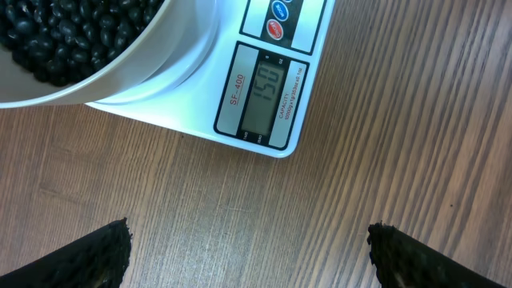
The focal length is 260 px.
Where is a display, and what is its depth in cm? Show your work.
Position in the image: (264, 97)
Endpoints: (255, 132), (272, 64)
Size in pixels = √((272 − 255)² + (132 − 64)²) = 70 px
Actual size ≈ 5.1 cm
Distance from the camera = focal length × actual size ÷ size in pixels = 260 × 5.1 ÷ 70 = 18.9 cm
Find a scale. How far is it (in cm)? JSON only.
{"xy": [226, 93], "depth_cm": 18.6}
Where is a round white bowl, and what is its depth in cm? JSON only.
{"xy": [24, 92], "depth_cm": 14.4}
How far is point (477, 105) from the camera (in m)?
0.20
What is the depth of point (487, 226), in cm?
20.3
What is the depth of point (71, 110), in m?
0.21
